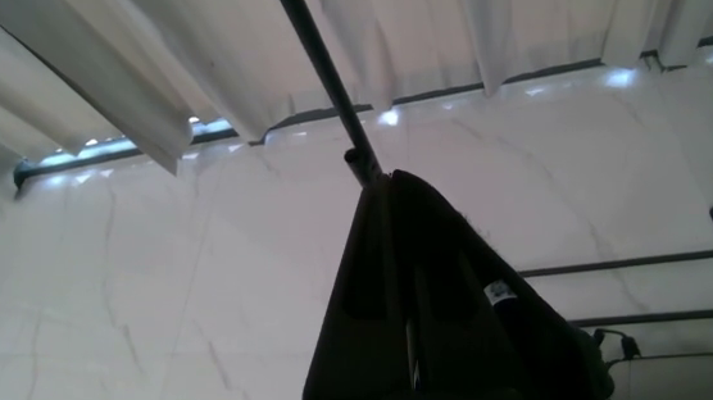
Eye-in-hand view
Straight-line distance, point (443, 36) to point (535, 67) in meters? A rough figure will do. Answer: 0.3 m.
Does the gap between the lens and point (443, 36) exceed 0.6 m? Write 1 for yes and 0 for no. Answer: 1
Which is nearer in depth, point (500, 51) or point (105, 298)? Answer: Point (500, 51).
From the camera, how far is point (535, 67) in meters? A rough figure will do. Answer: 1.4 m.
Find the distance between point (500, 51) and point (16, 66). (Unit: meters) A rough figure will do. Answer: 1.8 m.
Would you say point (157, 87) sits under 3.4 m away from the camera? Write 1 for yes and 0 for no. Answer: 1
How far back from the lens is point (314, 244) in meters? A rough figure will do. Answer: 1.4 m.
